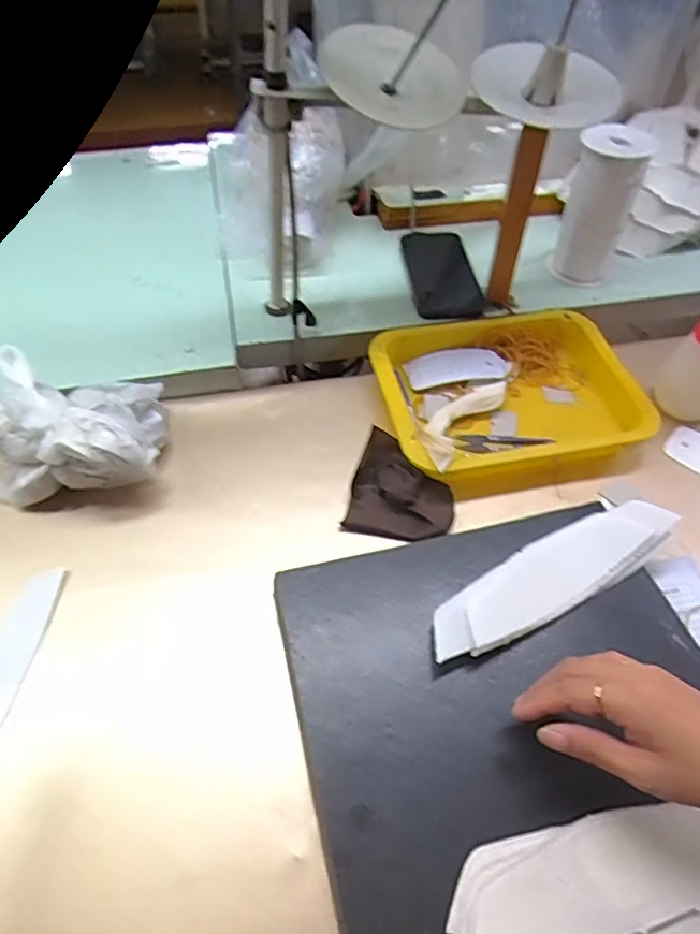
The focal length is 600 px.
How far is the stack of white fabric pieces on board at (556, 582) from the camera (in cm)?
47.7
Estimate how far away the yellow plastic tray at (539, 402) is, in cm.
62.2
